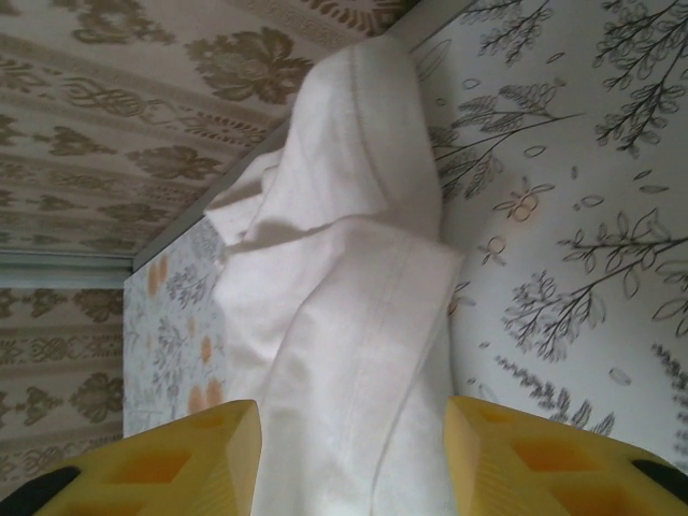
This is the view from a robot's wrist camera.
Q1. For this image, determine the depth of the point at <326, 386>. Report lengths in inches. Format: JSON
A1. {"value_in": 5.9}

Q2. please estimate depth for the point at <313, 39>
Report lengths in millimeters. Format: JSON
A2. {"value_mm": 214}

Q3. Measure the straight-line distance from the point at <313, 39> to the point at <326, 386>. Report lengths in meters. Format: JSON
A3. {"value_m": 0.170}

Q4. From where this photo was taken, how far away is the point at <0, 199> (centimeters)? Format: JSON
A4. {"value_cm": 37.9}

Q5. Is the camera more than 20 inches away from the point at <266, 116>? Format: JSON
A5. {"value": false}

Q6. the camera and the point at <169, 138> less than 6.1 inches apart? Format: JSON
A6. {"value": false}

